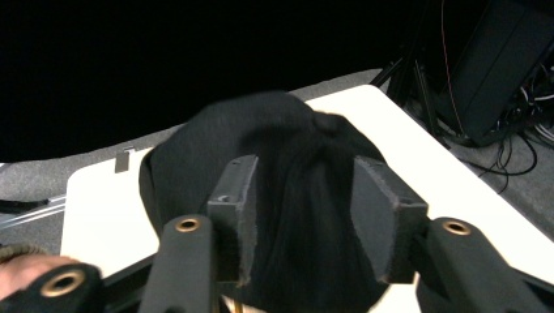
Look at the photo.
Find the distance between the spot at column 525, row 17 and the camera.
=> about 98.6 centimeters
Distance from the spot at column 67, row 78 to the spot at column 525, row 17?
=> about 156.8 centimeters
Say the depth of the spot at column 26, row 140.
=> about 101.5 centimeters
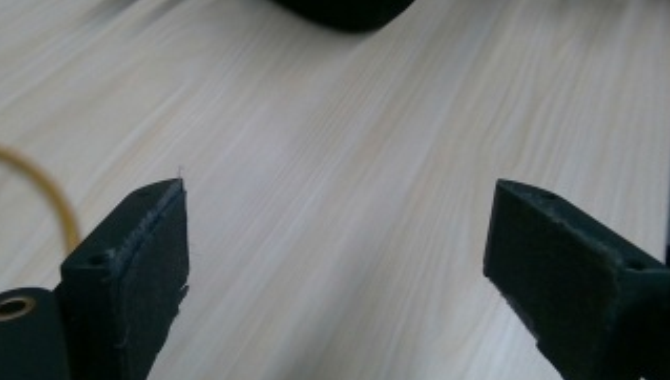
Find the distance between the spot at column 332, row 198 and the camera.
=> about 19.9 centimeters
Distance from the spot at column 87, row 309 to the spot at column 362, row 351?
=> about 11.7 centimeters
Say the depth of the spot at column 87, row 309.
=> about 6.5 centimeters
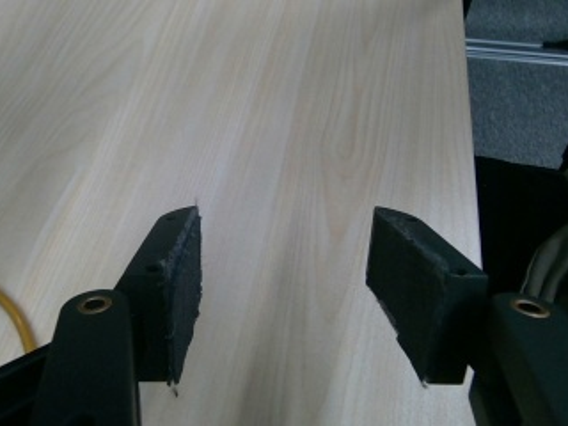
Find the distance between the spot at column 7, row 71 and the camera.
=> about 27.5 centimeters
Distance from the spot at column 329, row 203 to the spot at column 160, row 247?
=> about 14.2 centimeters
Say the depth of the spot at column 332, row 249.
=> about 19.9 centimeters
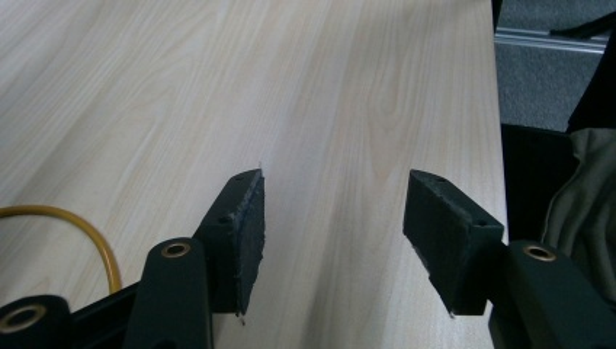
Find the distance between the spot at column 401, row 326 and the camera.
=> about 14.9 centimeters
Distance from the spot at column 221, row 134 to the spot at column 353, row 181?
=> about 9.4 centimeters
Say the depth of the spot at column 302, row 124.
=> about 21.3 centimeters
